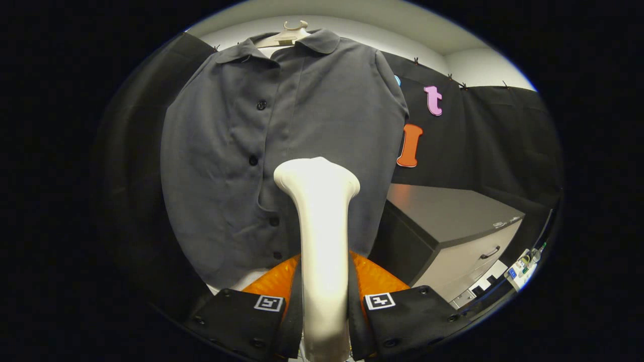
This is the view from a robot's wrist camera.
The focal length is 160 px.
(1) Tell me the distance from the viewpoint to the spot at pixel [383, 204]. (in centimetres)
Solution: about 25.7 cm
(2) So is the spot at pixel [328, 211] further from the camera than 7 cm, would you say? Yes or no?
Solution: yes
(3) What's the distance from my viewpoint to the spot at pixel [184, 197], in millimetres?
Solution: about 212 mm
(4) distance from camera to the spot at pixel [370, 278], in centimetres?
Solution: about 9.1 cm
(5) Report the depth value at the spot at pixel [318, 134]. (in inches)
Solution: about 9.3 in
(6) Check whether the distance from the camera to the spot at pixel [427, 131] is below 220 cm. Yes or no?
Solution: yes
